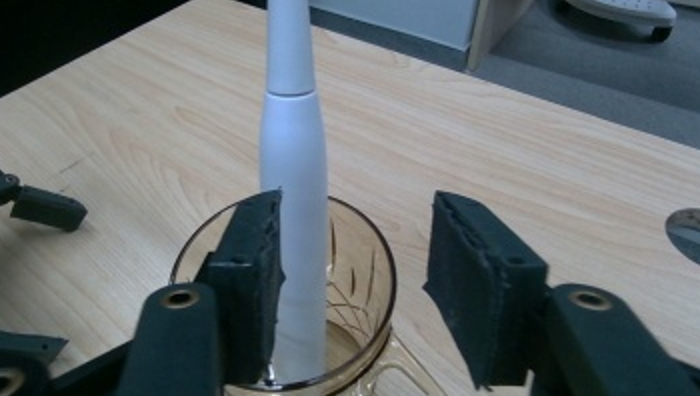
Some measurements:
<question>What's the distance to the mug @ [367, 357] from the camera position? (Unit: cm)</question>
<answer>It's about 13.3 centimeters away.</answer>
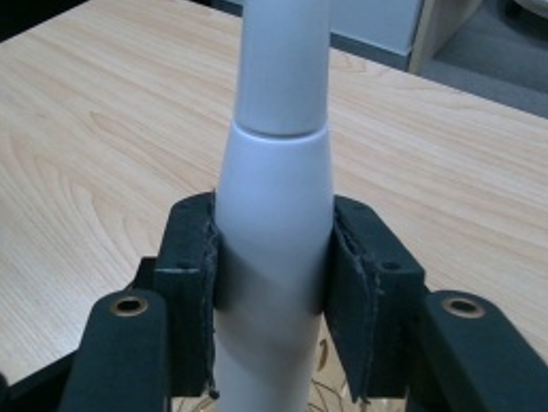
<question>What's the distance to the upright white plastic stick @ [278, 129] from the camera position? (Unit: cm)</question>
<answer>It's about 7.8 centimeters away.</answer>
